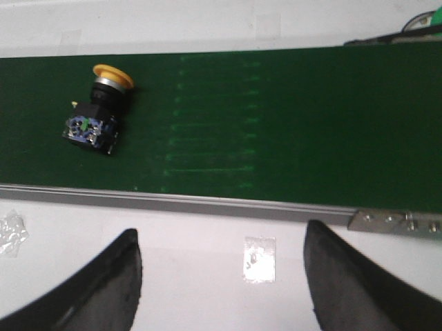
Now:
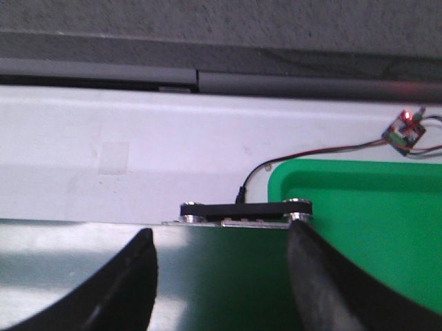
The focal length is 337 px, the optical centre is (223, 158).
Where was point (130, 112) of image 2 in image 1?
out of view
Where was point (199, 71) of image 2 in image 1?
out of view
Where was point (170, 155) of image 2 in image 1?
[320, 20]
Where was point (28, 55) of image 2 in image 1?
out of view
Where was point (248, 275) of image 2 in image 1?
[423, 83]
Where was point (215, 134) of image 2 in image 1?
out of view
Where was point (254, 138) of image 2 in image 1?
out of view
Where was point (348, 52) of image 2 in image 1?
out of view
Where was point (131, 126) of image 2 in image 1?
[280, 0]
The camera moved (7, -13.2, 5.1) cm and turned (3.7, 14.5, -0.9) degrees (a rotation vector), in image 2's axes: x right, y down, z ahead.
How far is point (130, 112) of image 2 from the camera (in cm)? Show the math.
Same point in image 1: out of view, so can't triangulate
Estimated depth ≈ 39.7 cm
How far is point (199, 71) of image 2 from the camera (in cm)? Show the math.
Same point in image 1: out of view, so can't triangulate
Estimated depth ≈ 35.2 cm
